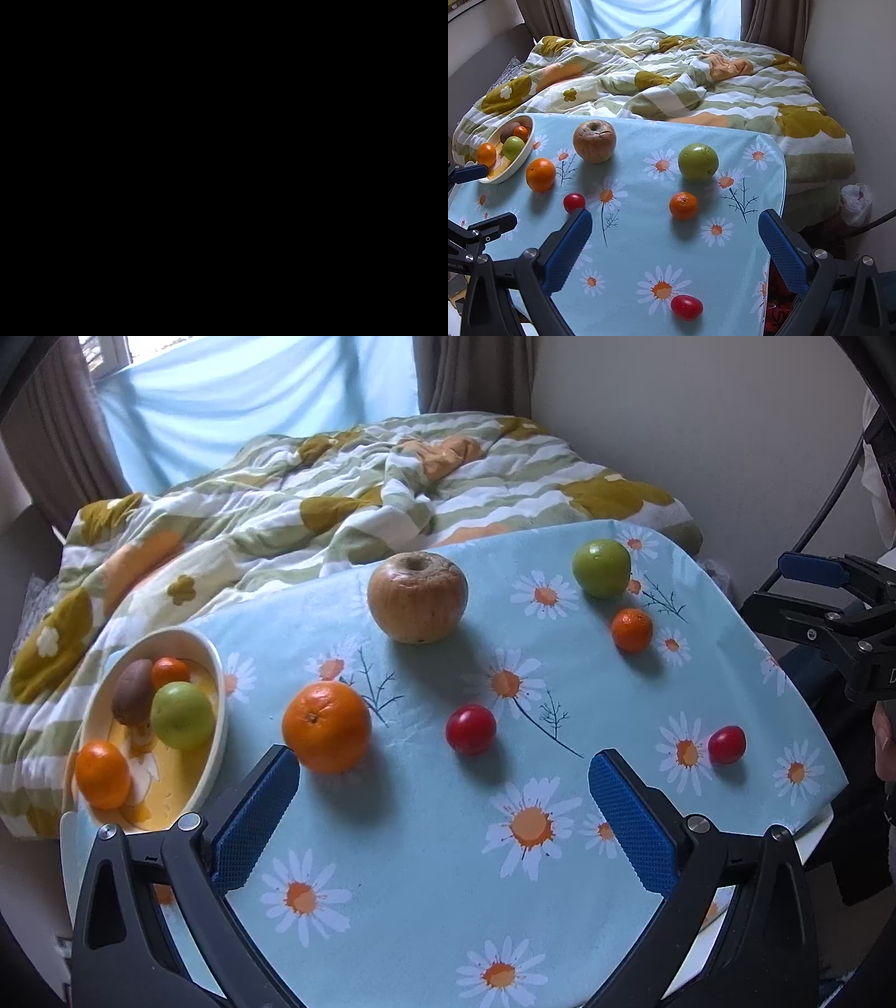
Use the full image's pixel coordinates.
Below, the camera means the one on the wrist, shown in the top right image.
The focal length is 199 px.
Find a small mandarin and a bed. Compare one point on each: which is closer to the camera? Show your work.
Small mandarin: pixel (683, 205), depth ≈ 23.3 cm
Bed: pixel (673, 86), depth ≈ 62.3 cm
Compare the depths: 23.3 < 62.3
Answer: small mandarin
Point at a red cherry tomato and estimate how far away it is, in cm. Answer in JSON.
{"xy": [686, 307], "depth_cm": 16.2}
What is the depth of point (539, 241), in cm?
23.3
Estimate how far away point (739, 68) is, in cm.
79.2
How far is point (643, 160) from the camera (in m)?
0.32
